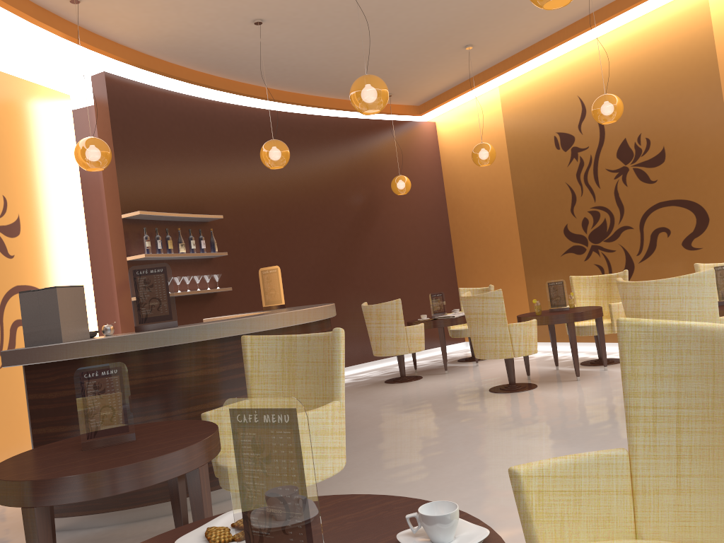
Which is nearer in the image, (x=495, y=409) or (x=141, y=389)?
(x=141, y=389)

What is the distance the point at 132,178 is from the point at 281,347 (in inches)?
162

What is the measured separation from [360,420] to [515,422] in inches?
58.3

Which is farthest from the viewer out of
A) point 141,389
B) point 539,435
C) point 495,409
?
point 495,409

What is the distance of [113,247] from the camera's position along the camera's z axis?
21.6 feet

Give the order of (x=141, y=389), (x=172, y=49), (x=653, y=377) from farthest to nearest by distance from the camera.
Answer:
(x=172, y=49)
(x=141, y=389)
(x=653, y=377)

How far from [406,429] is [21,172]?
4.58 meters

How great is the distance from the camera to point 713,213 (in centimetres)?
671

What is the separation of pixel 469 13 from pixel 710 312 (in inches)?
165

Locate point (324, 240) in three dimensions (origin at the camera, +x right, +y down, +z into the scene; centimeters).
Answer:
(-53, -44, 903)

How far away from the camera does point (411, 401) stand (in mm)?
6326

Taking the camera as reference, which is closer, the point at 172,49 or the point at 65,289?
the point at 65,289

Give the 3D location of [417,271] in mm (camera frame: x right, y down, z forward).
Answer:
(884, 6, 9992)

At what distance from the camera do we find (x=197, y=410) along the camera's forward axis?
150 inches

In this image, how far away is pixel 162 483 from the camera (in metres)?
3.70

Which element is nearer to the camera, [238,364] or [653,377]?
[653,377]

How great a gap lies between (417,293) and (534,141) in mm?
2899

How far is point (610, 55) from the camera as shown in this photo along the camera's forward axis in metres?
7.58

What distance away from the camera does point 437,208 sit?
407 inches

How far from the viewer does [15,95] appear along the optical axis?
6.37 meters

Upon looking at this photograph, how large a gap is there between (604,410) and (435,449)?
1.47 meters

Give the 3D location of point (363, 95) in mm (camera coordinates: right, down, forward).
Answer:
(8, -1297, 4610)

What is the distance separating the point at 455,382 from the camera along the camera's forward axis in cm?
708
